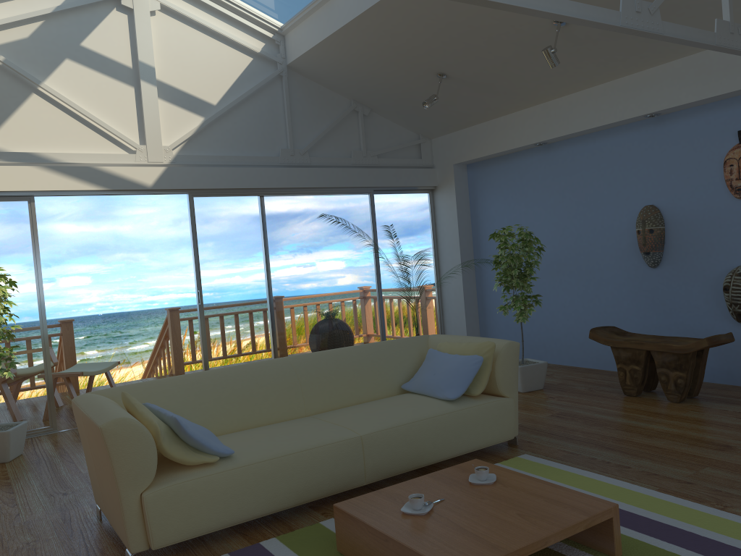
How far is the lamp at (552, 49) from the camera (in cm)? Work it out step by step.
Edges: (557, 20), (550, 67)
Actual span ≈ 35.8 cm
Span in the image = √((557 − 550)² + (67 − 20)²) = 48 px
Focal length ≈ 640 px
Distance from the camera = focal length × actual span ÷ span in the image = 640 × 35.8 ÷ 48 = 477.3 cm
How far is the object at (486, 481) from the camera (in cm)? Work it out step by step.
Edges: (468, 479), (496, 478)
Actual span ≈ 12.4 cm
Span in the image = √((496 − 468)² + (479 − 478)²) = 28 px
Distance from the camera = focal length × actual span ÷ span in the image = 640 × 12.4 ÷ 28 = 283.4 cm
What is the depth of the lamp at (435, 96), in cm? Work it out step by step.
Edges: (444, 73), (425, 109)
Actual span ≈ 37.9 cm
Span in the image = √((444 − 425)² + (109 − 73)²) = 41 px
Distance from the camera = focal length × actual span ÷ span in the image = 640 × 37.9 ÷ 41 = 591.6 cm
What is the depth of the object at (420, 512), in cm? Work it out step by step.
Edges: (400, 509), (432, 508)
Actual span ≈ 12.8 cm
Span in the image = √((432 − 400)² + (509 − 508)²) = 32 px
Distance from the camera = focal length × actual span ÷ span in the image = 640 × 12.8 ÷ 32 = 256.0 cm
